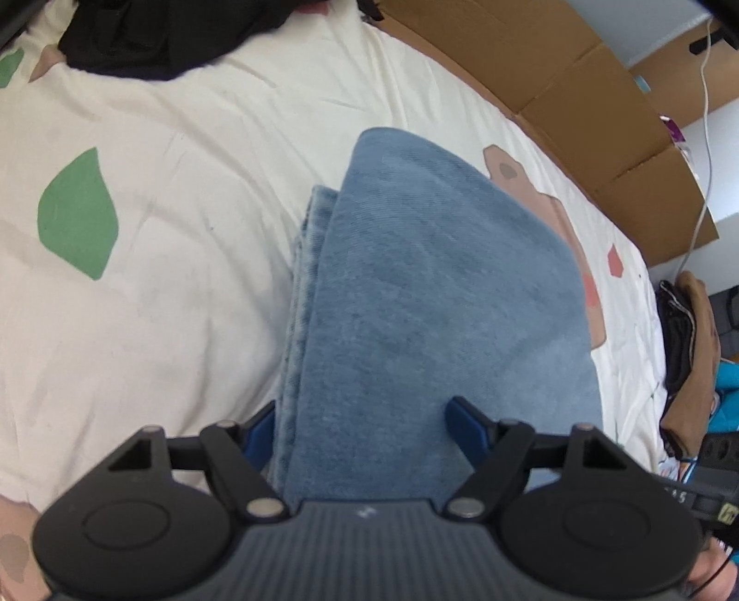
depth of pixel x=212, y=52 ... 16.8 cm
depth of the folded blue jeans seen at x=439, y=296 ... 15.1 cm
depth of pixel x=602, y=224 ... 45.0 cm
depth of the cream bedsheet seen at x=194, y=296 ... 14.6 cm
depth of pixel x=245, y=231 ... 16.7 cm
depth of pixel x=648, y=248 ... 50.8 cm
